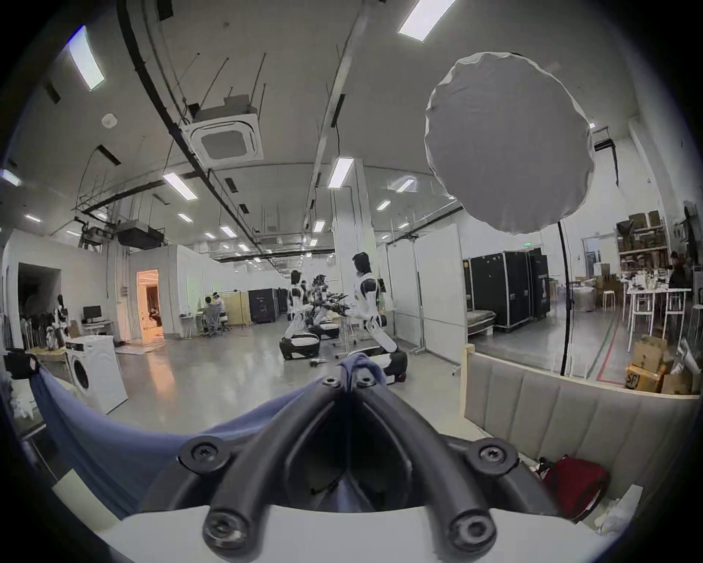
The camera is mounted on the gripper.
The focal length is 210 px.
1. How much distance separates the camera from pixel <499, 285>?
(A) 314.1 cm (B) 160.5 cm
A
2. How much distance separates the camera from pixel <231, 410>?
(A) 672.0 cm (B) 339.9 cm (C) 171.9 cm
C
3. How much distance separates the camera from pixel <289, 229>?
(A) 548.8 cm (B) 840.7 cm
B
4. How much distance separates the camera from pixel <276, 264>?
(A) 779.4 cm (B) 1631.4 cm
A
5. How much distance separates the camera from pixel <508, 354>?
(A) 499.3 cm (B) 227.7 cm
B
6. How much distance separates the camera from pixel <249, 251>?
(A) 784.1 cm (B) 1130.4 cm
A
